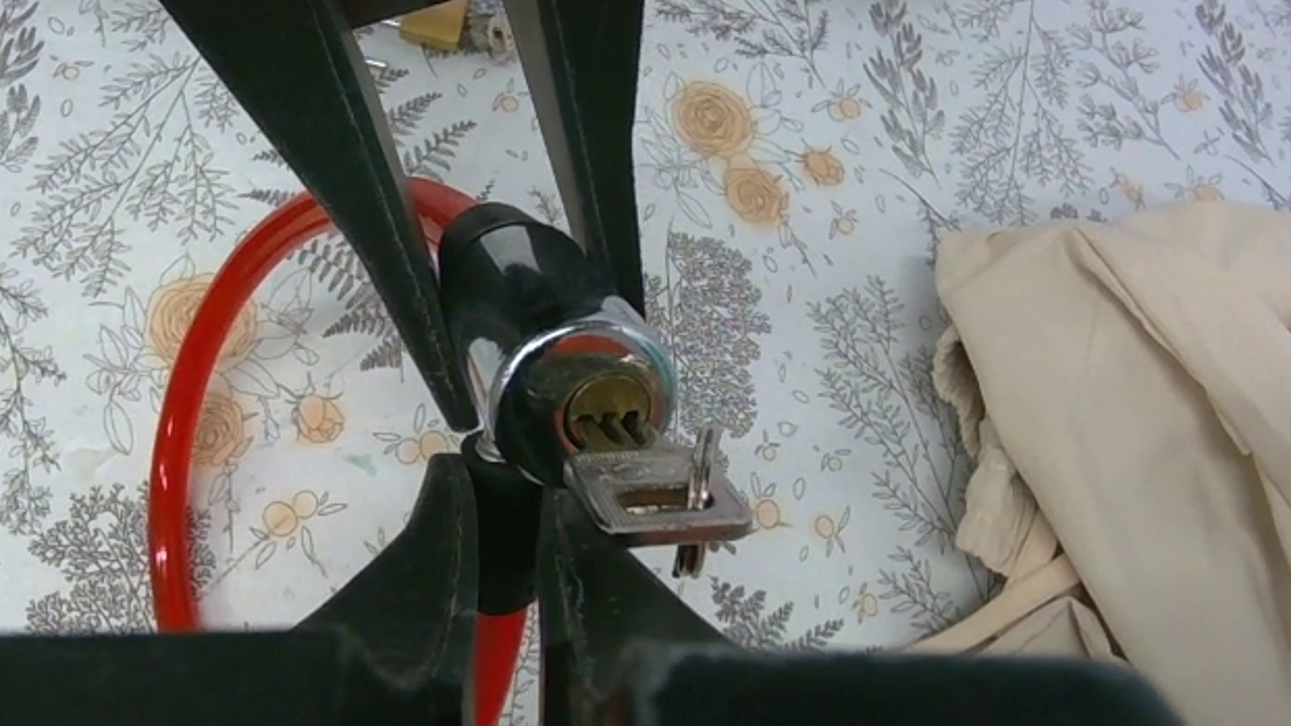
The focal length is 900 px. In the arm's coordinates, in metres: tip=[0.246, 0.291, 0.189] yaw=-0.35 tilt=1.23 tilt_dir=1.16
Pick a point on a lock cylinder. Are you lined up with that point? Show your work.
Lock cylinder: pixel (568, 365)
Where the gripper would land if lowered vertically: (515, 480)
Offset right in the image ≈ -0.001 m
Offset up in the image ≈ 0.005 m
Image right, in the arm's axes = (cos(yaw), sin(yaw)) = (cos(-0.35), sin(-0.35)) = (0.939, -0.343)
Image up, in the arm's axes = (-sin(yaw), cos(yaw)) = (0.343, 0.939)
Move = offset right · image right + offset up · image up = -0.001 · (0.939, -0.343) + 0.005 · (0.343, 0.939) = (0.001, 0.005) m
Target = tip + move = (0.246, 0.291) + (0.001, 0.005) = (0.247, 0.296) m
Distance to move = √(0.001² + 0.005²) = 0.005 m
Lined up (within 0.02 m)? 0.005 < 0.02, so yes
